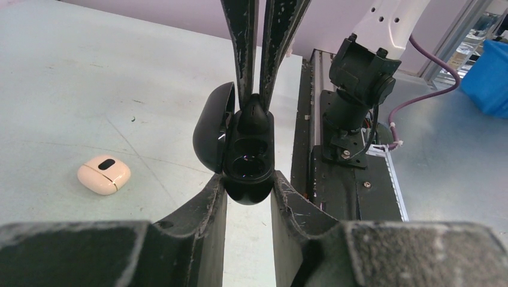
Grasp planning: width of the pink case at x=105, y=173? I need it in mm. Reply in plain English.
The width across the pink case at x=105, y=173 works out to 51 mm.
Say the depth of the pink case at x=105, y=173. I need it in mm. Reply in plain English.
The pink case at x=105, y=173 lies at roughly 293 mm from the camera.
